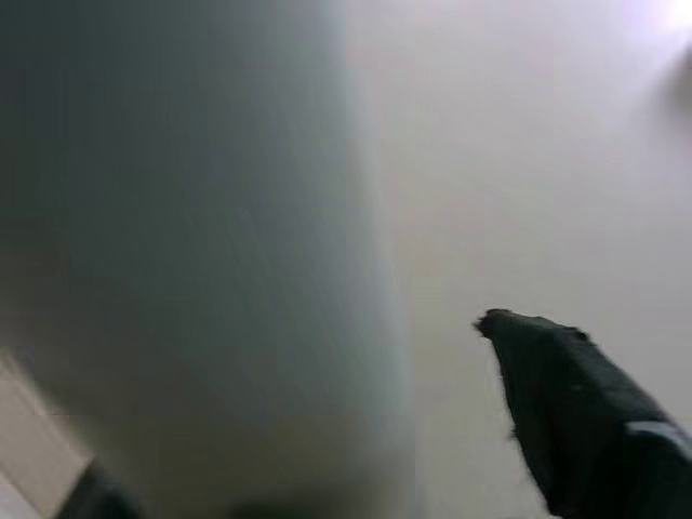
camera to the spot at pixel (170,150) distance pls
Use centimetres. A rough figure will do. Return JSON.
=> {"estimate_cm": 5}
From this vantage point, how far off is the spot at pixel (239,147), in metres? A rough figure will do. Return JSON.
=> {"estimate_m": 0.06}
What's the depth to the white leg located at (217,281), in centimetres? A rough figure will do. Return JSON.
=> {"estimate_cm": 6}
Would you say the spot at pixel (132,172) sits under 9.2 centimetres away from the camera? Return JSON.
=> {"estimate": true}
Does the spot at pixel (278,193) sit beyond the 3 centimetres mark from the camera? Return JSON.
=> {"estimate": true}
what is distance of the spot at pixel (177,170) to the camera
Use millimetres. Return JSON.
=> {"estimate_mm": 53}
